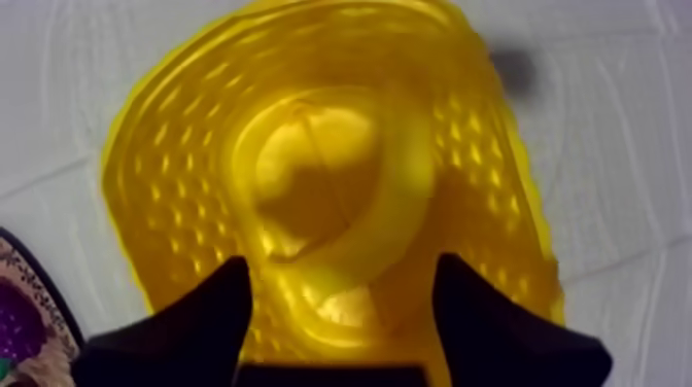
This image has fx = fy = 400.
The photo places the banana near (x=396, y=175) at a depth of 24.8 cm.
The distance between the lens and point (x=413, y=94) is 22.6 cm.
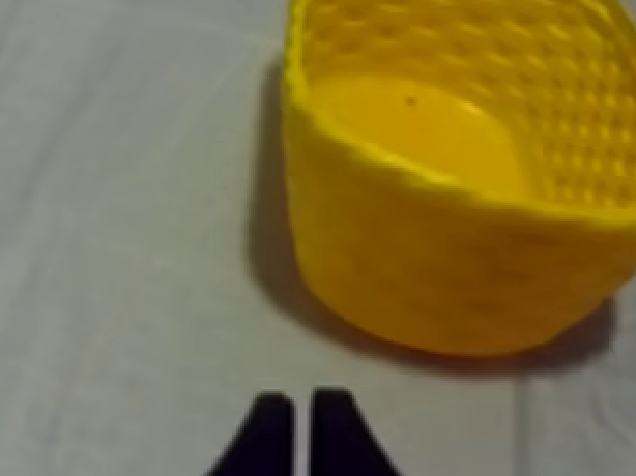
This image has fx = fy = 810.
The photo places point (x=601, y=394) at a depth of 34.6 cm.
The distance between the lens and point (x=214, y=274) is 34.0 cm.
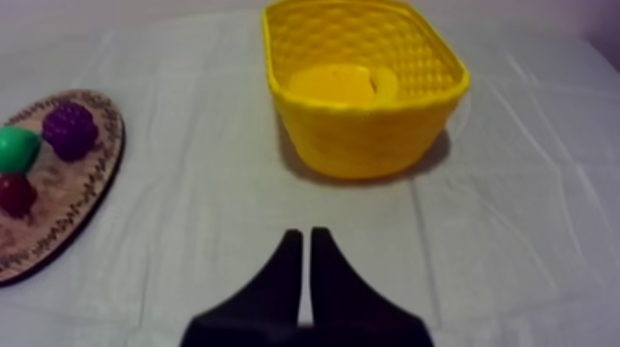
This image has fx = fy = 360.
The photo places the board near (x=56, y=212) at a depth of 30.3 cm.
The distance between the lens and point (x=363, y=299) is 8.1 cm.
